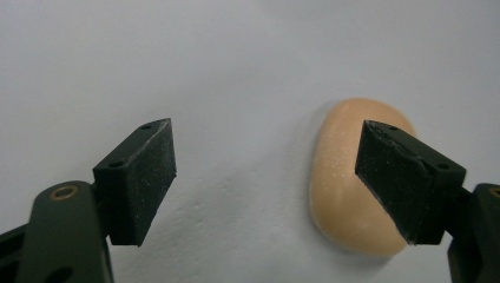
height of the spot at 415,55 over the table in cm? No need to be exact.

0cm.

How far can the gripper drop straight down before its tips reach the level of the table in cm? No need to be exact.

5cm.

